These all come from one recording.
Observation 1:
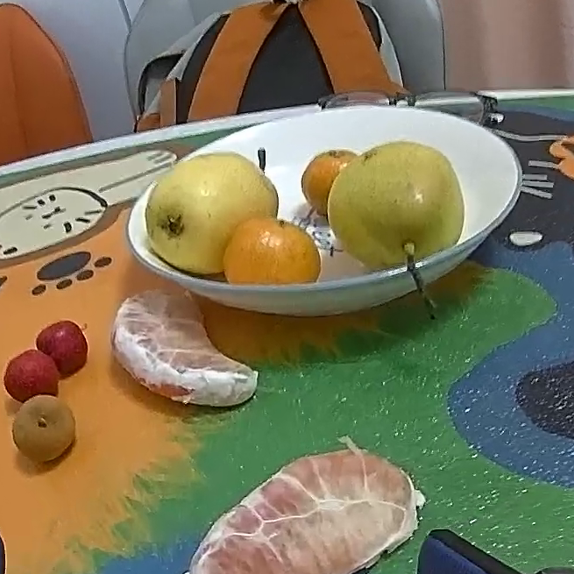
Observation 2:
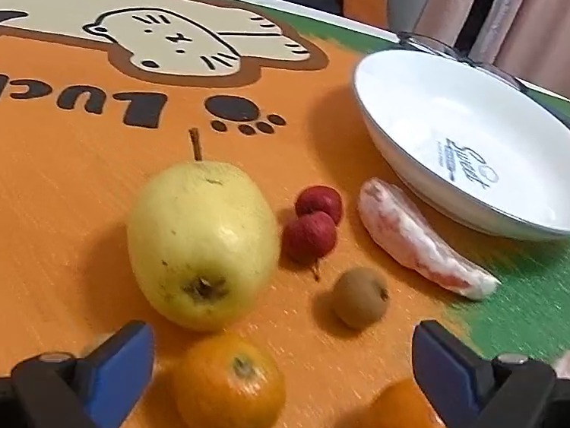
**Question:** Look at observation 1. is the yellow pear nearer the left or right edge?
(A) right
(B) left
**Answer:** (B)

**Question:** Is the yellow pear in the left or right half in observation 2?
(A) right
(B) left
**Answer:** (B)

